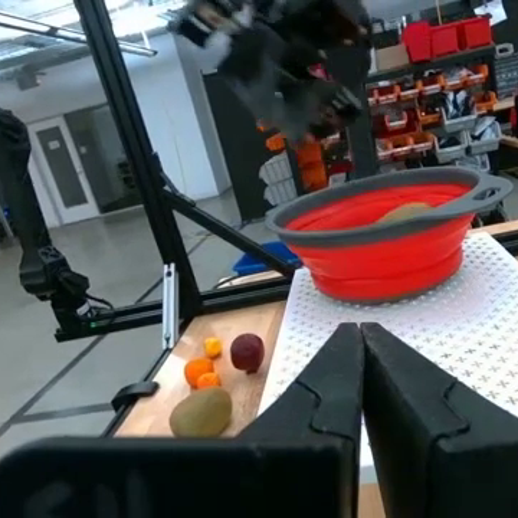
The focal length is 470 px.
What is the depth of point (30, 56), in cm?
538.0
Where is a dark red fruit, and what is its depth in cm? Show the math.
Pixel: (246, 350)
Endpoints: (247, 334), (247, 371)
Size in pixels = 371 - 334 = 37 px
Actual size ~ 4.9 cm
Distance from the camera = focal length * actual size / size in pixels = 470 * 4.9 / 37 = 62.2 cm
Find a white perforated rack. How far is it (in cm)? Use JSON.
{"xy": [492, 328], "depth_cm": 32.5}
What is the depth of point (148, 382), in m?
0.647
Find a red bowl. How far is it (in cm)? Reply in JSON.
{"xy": [374, 261], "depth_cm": 36.0}
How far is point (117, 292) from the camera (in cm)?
402.8
